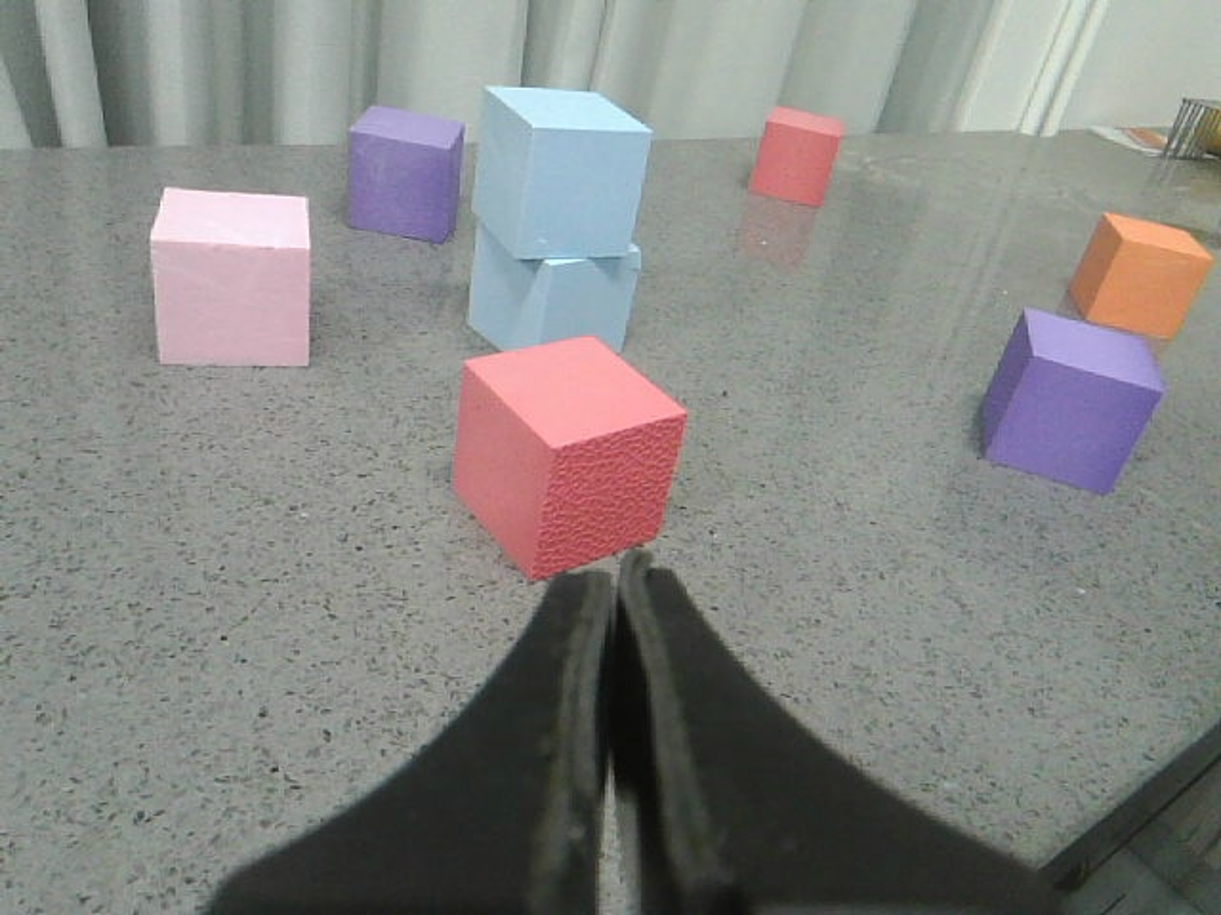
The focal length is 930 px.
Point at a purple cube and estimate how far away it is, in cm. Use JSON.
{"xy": [1075, 391], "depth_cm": 43.9}
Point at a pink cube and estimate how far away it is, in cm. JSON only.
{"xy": [565, 452], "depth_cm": 31.1}
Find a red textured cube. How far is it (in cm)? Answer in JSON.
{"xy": [798, 143], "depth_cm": 75.9}
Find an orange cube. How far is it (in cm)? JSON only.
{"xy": [1141, 271], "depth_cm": 63.8}
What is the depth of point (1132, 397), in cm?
43.2
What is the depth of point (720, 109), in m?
0.936
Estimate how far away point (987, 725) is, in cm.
31.8
